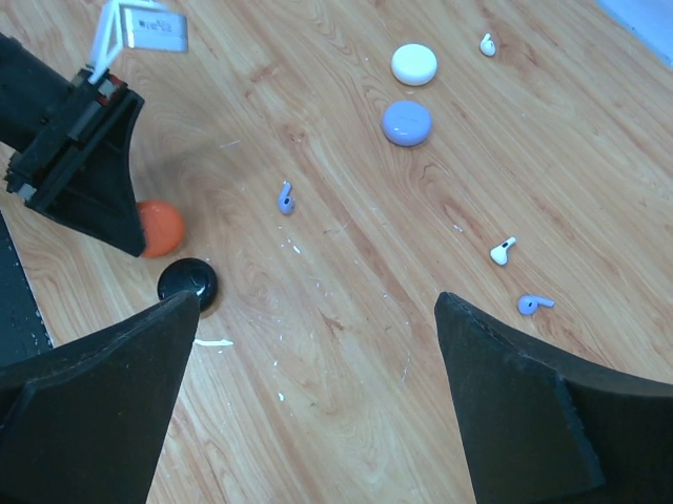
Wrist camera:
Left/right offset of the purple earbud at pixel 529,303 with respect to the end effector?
right: 0.175 m

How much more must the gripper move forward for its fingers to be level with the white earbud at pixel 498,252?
0.155 m

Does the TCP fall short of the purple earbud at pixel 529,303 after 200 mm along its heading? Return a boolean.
false

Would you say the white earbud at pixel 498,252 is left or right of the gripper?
right

